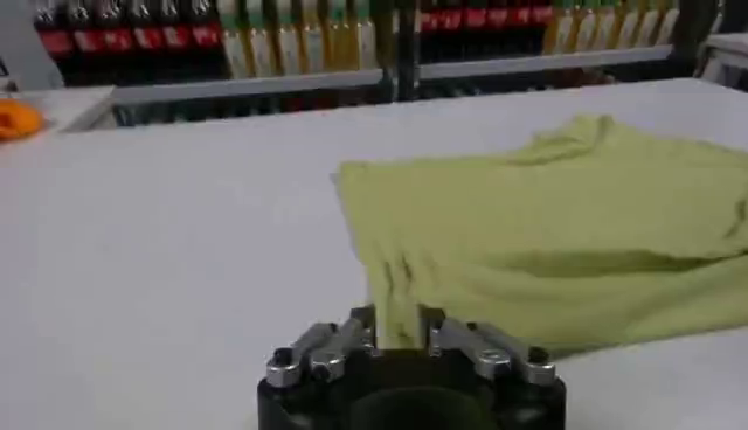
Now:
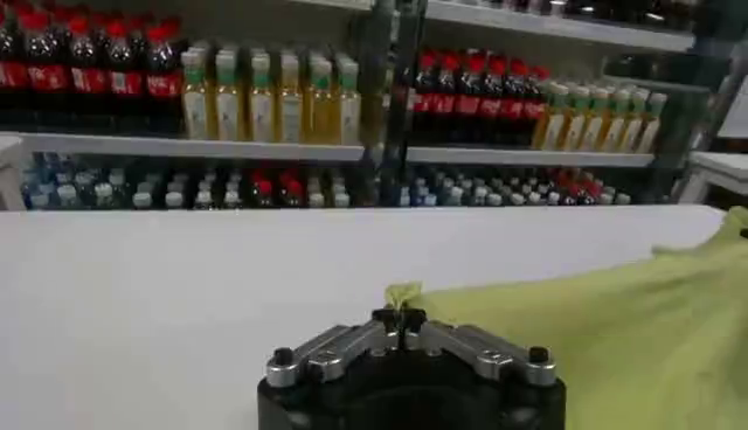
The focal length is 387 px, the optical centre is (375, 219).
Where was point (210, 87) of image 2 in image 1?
[244, 30]
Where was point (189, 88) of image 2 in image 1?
[227, 34]
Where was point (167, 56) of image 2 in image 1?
[206, 7]
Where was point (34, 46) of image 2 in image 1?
[104, 13]
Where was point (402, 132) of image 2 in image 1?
[414, 52]
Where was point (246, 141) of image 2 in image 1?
[278, 76]
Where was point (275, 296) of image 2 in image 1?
[310, 158]
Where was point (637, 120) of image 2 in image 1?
[653, 11]
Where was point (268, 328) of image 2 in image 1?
[307, 172]
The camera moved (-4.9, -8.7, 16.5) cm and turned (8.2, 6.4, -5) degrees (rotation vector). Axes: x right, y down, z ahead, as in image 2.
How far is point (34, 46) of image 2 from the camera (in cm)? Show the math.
Match in image 1: (104, 13)
Lens distortion: small
Corrected for the turn = (104, 13) rotated by (-8.2, -6.4, 5) degrees = (74, 41)
Parallax in x = 74 - 34 = 40 px
Pixels from centre = 74 - 375 = -301 px
Depth = (focal length · move right - pixels from centre · move ahead) / parallax = (387 · (-4.9) - (-301) · 16.5) / 40 = (-1896.3 - (-4966.5)) / 40 = 3070.2 / 40 = 76.8 cm
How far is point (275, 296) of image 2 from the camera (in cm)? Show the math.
Match in image 1: (310, 158)
Lens distortion: small
Corrected for the turn = (310, 158) rotated by (-8.2, -6.4, 5) degrees = (269, 206)
Parallax in y = 206 - 296 = -90 px
Pixels from centre = 206 - 219 = -13 px
Depth = (focal length · move down - pixels from centre · move ahead) / parallax = (387 · (-8.7) - (-13) · 16.5) / (-90) = (-3366.9 - (-214.5)) / (-90) = -3152.4 / (-90) = 35.0 cm
